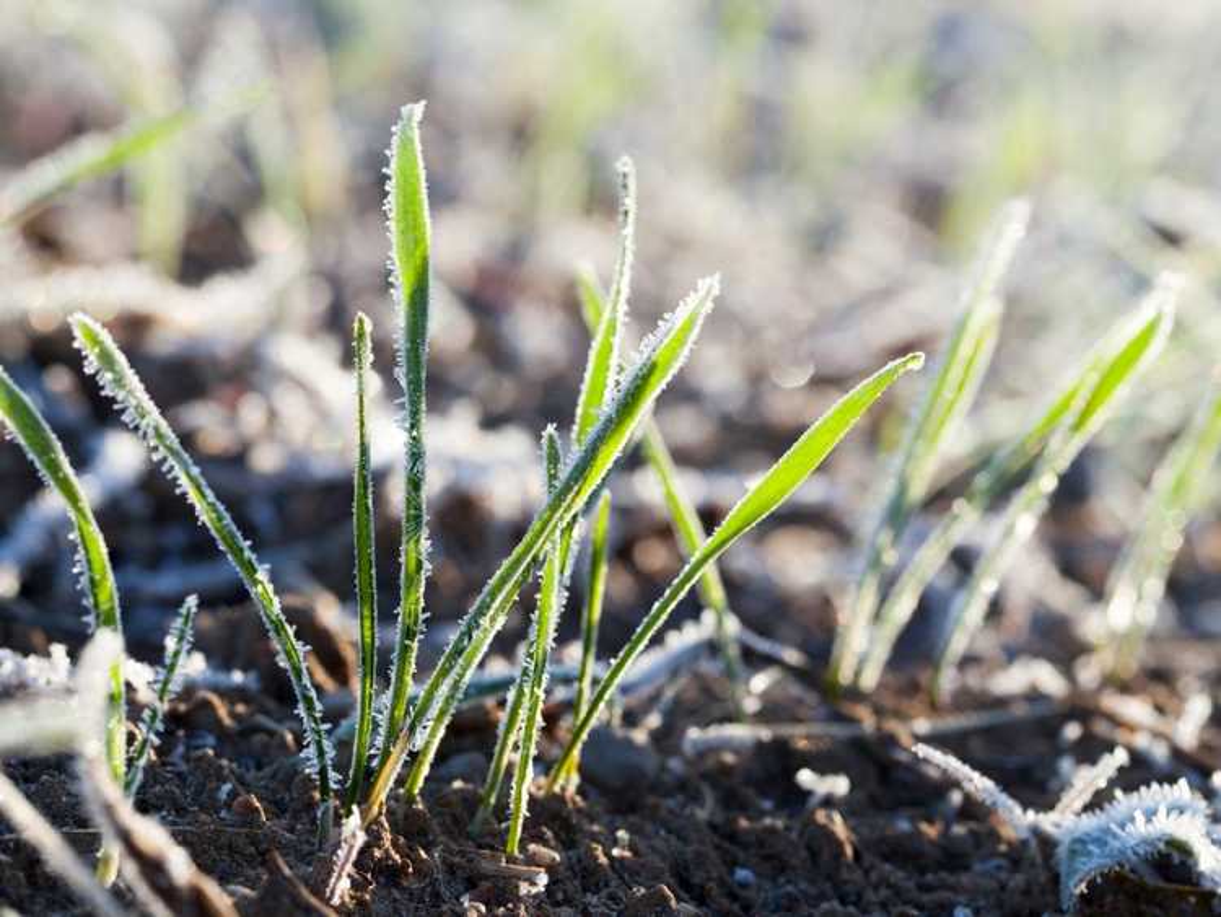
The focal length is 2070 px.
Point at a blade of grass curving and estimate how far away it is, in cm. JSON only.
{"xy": [412, 386], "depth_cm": 28.1}
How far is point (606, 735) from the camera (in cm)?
34.7
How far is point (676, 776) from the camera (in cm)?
35.0
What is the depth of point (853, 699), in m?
0.390
